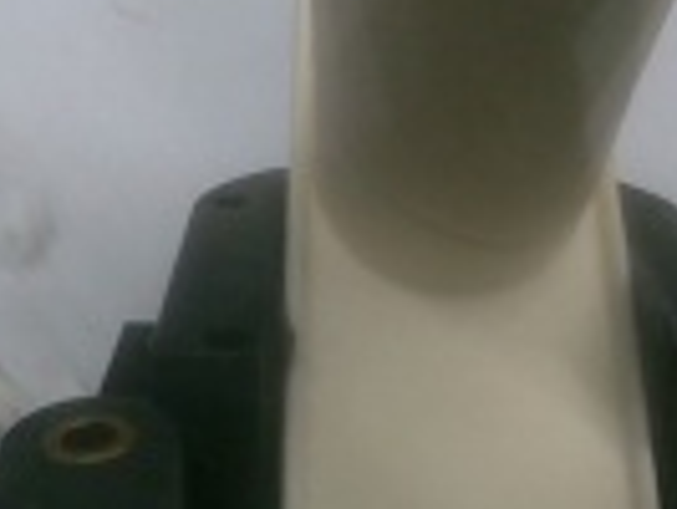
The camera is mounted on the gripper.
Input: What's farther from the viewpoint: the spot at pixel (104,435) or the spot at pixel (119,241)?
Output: The spot at pixel (119,241) is the more distant one.
